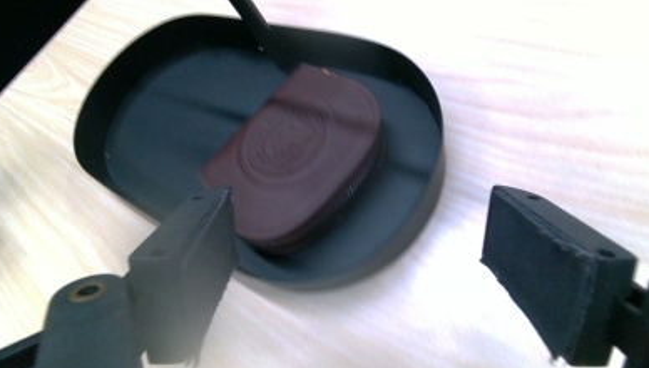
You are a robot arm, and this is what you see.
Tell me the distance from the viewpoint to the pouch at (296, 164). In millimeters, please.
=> Somewhere near 199 mm.
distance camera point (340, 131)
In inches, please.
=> About 7.8 in from the camera.
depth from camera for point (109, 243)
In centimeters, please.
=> 26.2 cm from the camera.
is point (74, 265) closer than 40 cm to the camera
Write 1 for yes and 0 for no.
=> 1
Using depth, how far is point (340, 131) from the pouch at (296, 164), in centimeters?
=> ~3.0 cm
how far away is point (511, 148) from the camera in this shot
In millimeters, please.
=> 190 mm or so.
